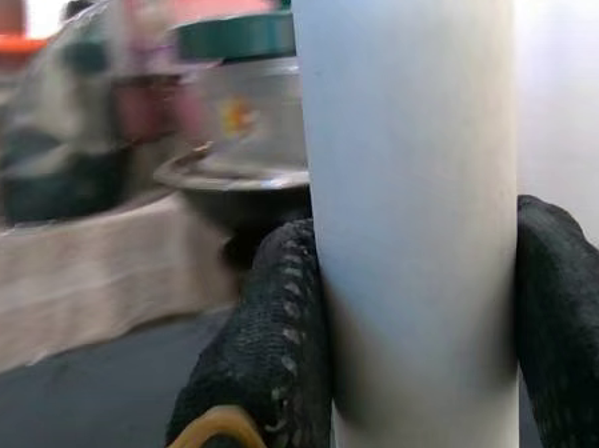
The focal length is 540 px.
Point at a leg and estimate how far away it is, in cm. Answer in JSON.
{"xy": [407, 184], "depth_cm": 7.1}
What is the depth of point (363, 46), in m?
0.068
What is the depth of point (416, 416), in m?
0.081
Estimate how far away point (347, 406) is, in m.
0.086
